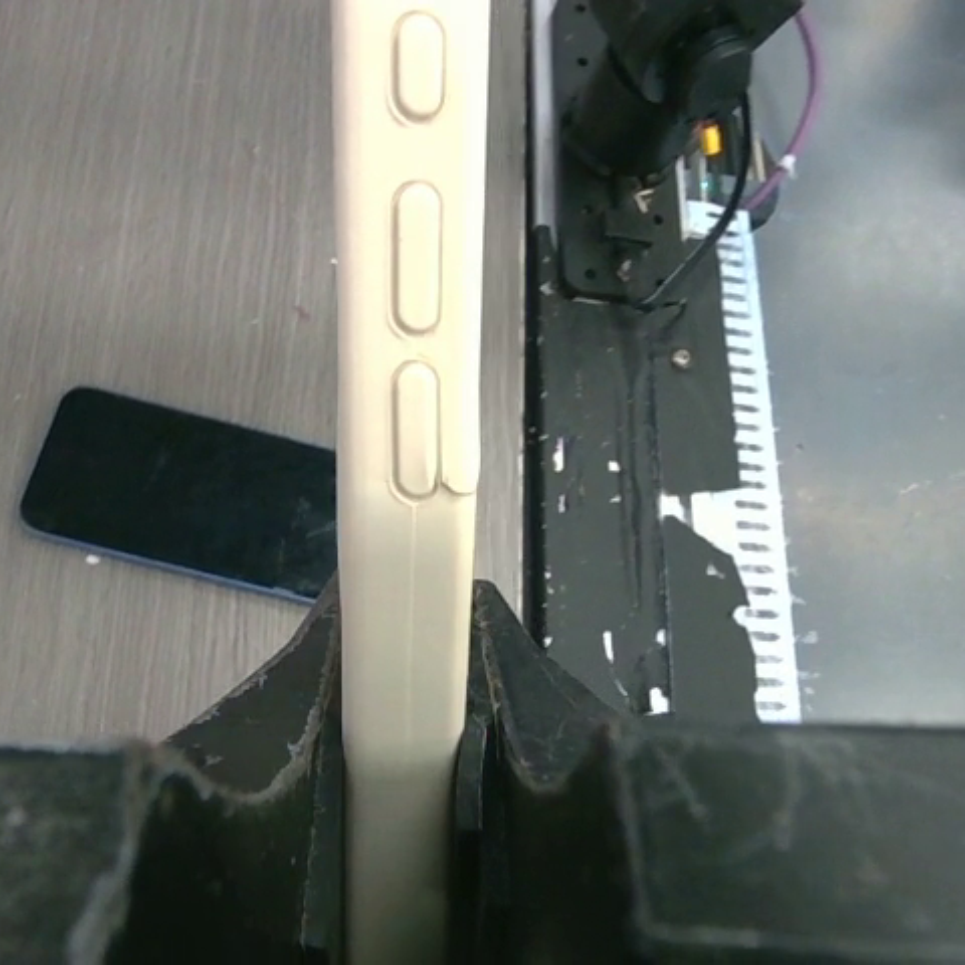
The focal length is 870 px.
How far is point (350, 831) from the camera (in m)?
0.085
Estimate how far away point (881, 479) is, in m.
0.463
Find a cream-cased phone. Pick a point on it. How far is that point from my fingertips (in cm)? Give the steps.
Where the fingertips would meet: at (415, 592), depth ≈ 14.9 cm
Cream-cased phone: at (407, 45), depth ≈ 6.6 cm
Forward = object depth - fingertip depth = 6.6 - 14.9 = -8.3 cm
Right of the fingertips ≈ 0.1 cm
Down from the fingertips ≈ -5.2 cm
Distance = √(forward² + right² + down²) = √((-8.3)² + 0.1² + (-5.2)²) = 9.8 cm
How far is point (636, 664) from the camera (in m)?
0.406
